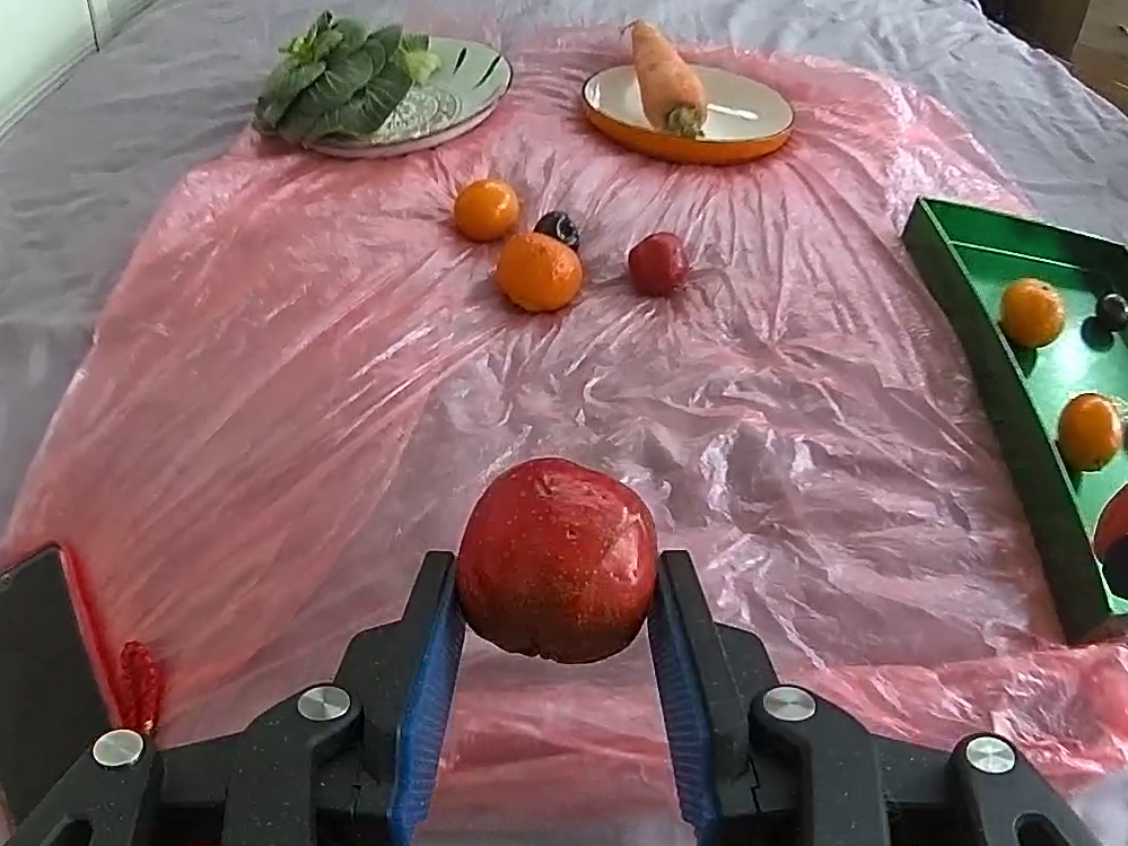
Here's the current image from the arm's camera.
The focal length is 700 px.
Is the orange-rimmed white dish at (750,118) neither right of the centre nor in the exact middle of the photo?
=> no
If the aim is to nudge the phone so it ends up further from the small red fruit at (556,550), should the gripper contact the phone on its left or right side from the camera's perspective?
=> right
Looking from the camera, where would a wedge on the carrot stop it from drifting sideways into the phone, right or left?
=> left
